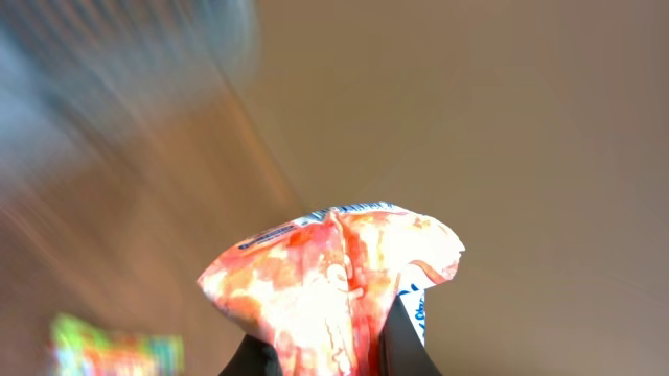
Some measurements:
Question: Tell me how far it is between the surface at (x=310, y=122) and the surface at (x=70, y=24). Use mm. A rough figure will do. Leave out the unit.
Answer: 346

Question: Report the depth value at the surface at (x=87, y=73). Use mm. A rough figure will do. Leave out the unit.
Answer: 410

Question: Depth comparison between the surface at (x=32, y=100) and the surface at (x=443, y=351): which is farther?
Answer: surface at (x=443, y=351)

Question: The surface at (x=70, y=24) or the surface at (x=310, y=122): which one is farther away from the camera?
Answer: surface at (x=310, y=122)

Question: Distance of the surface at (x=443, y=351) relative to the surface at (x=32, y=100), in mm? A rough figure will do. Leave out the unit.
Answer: 942

